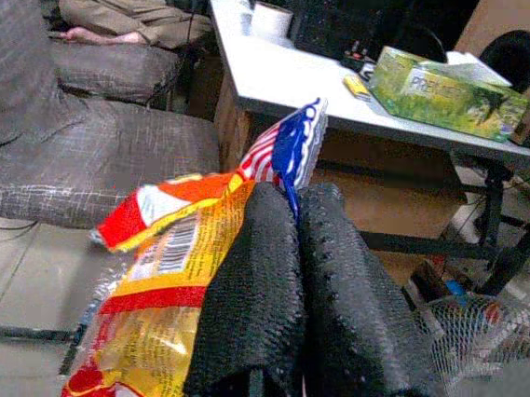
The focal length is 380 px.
Checking: how far is the bag from my camera right now?
=> 12.3 cm
How wide should I open the fingers to get around the green tissue box?
=> 8.4 cm
Length of the green tissue box (longest side)?
=> 21.3 cm
How far do you reckon the green tissue box is from the bag?
=> 48.0 cm
